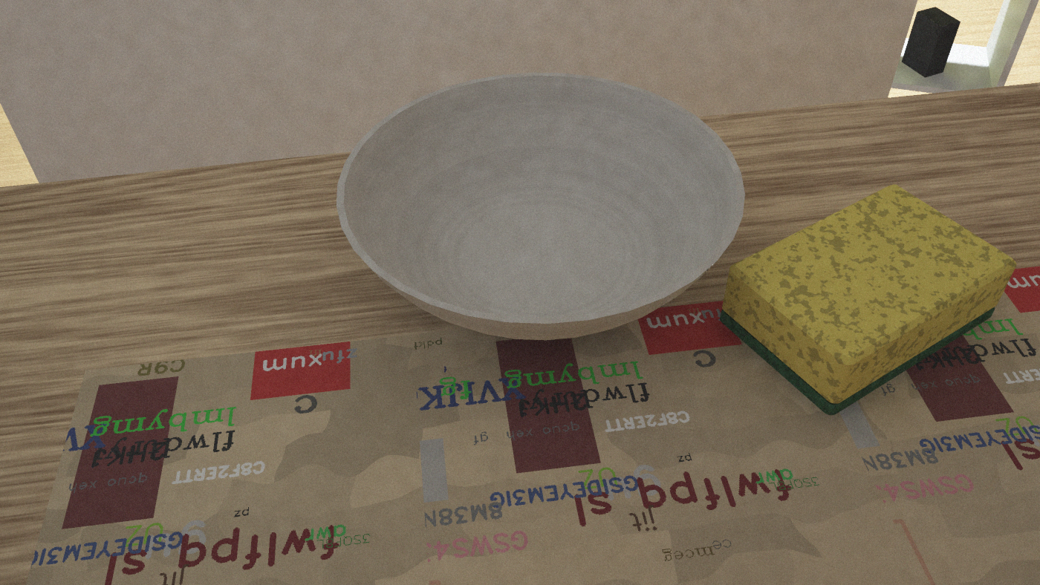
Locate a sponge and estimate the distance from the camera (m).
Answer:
(863, 295), 0.347 m

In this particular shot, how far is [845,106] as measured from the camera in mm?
499

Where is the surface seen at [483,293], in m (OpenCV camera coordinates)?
(-0.016, 0.000, 0.392)

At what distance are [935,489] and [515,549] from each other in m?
0.151

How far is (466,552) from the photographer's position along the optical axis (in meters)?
0.308

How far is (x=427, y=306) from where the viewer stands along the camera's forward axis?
0.333m

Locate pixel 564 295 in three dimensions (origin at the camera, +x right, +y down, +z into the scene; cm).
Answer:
(1.9, 0.1, 39.0)

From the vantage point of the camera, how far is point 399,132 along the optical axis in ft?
1.367

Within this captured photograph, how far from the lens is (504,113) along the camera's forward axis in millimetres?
441

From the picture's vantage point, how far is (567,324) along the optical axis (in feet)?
1.056

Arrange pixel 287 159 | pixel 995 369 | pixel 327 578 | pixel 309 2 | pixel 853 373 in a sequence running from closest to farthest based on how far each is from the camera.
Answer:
pixel 327 578
pixel 853 373
pixel 995 369
pixel 287 159
pixel 309 2

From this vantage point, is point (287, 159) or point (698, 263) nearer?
point (698, 263)

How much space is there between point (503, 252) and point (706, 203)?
0.092 m

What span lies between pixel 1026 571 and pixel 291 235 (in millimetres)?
327

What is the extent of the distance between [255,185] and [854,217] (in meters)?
0.285

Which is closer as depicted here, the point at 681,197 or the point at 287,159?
the point at 681,197

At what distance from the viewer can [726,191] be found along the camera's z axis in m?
0.379

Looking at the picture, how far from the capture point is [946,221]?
37.8 cm
